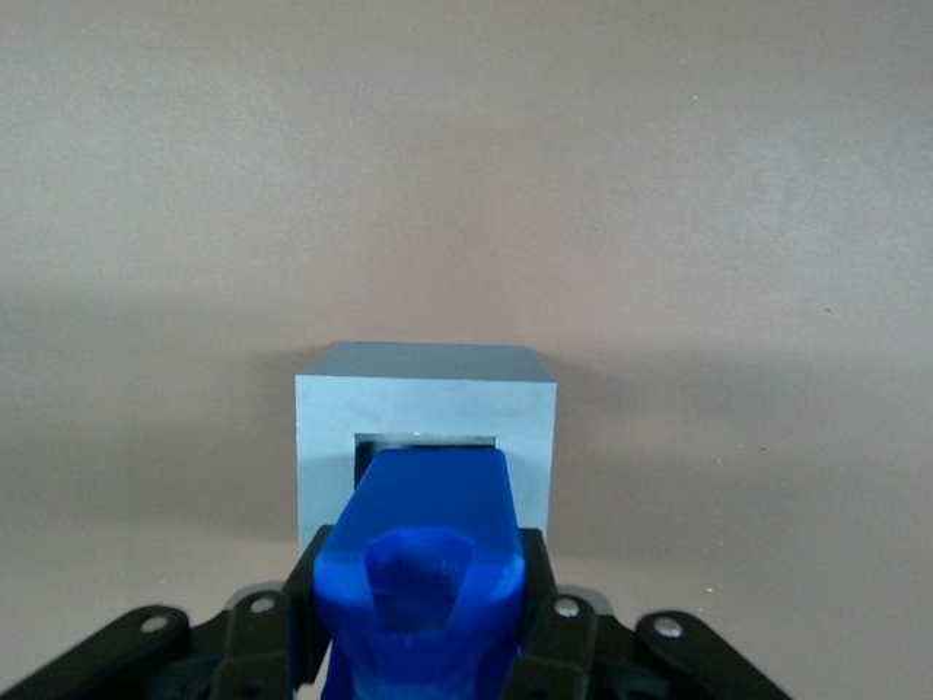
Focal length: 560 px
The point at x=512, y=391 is 8 cm above the work surface.
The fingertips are 12 cm off the work surface.
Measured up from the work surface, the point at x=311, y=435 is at 8 cm.
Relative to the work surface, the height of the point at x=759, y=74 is 0 cm.
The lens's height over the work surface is 27 cm.
